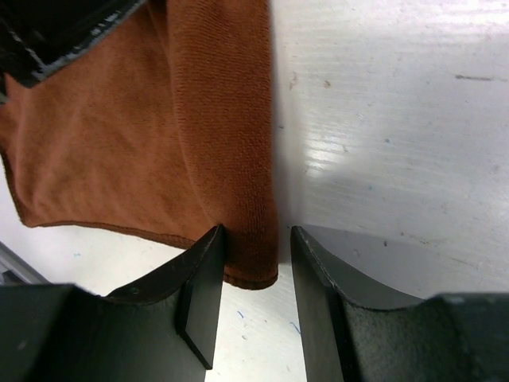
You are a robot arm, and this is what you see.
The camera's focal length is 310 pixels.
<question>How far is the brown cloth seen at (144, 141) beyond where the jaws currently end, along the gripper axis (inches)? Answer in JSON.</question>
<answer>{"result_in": 2.3}</answer>
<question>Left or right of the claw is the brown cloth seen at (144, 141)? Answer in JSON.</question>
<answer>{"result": "left"}</answer>
